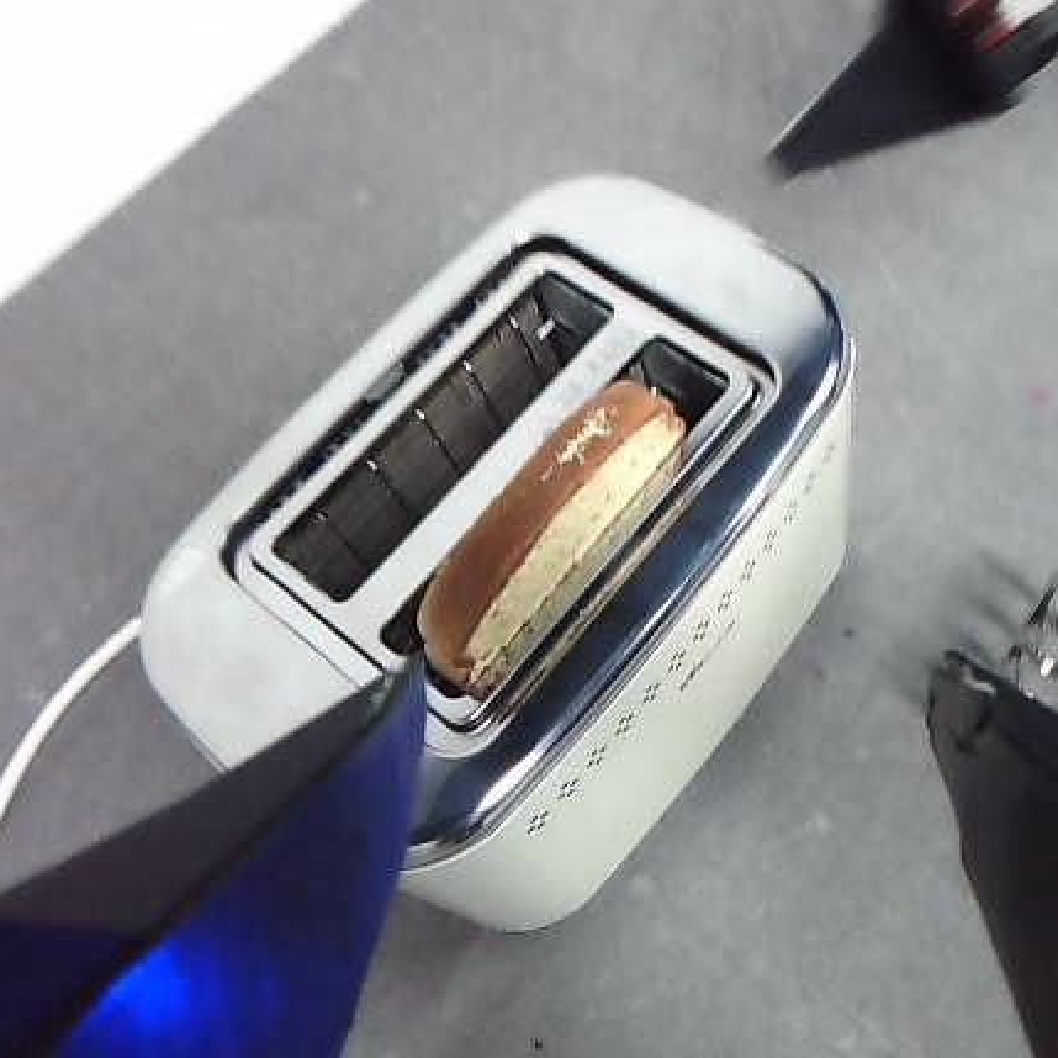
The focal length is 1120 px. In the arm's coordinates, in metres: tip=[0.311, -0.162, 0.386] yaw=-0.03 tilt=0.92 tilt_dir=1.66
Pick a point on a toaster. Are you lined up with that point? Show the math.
Toaster: pixel (689, 617)
Where the gripper would land if lowered vertically: (833, 1018)
Offset right in the picture ≈ -0.030 m
Offset up in the picture ≈ 0.099 m
Picture right, in the arm's axes = (cos(yaw), sin(yaw)) = (cos(-0.03), sin(-0.03)) = (1.000, -0.030)
Picture up, in the arm's axes = (-sin(yaw), cos(yaw)) = (0.030, 1.000)
Move = offset right * picture right + offset up * picture up = -0.030 * (1.000, -0.030) + 0.099 * (0.030, 1.000) = (-0.027, 0.100) m
Target = tip + move = (0.311, -0.162) + (-0.027, 0.100) = (0.284, -0.062) m
Length of the move = sqrt((-0.027)^2 + 0.100^2) = 0.104 m
Lined up (within 0.02 m)? 0.104 >= 0.02, so no
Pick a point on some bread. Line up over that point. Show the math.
Bread: pixel (556, 533)
Where the gripper would land if lowered vertically: (833, 1018)
Offset right in the picture ≈ -0.060 m
Offset up in the picture ≈ 0.104 m
Picture right, in the arm's axes = (cos(yaw), sin(yaw)) = (cos(-0.03), sin(-0.03)) = (1.000, -0.030)
Picture up, in the arm's axes = (-sin(yaw), cos(yaw)) = (0.030, 1.000)
Move = offset right * picture right + offset up * picture up = -0.060 * (1.000, -0.030) + 0.104 * (0.030, 1.000) = (-0.057, 0.106) m
Target = tip + move = (0.311, -0.162) + (-0.057, 0.106) = (0.254, -0.056) m
Length of the move = sqrt((-0.057)^2 + 0.106^2) = 0.120 m
Lined up to begin with (within 0.02 m)? 0.120 >= 0.02, so no
